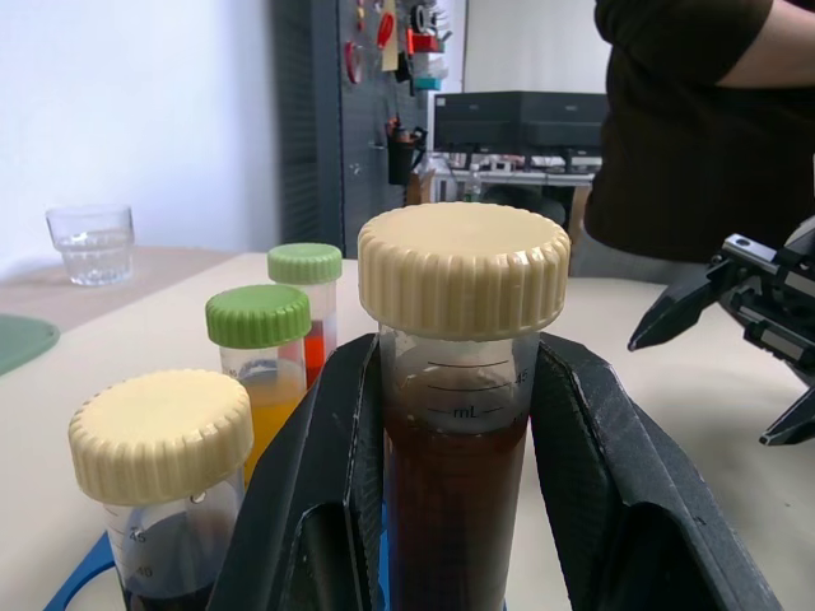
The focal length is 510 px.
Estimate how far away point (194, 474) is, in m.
0.101
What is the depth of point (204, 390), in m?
0.112
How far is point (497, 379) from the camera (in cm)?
7.6
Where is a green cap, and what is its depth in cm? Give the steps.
Position in the image: (268, 315)
Edge pixels: (206, 316), (310, 316)
Span in the image = 310 - 206 = 104 px
Real span ~ 3.4 cm
Depth = focal length * real span / span in the image = 510 * 3.4 / 104 = 16.7 cm
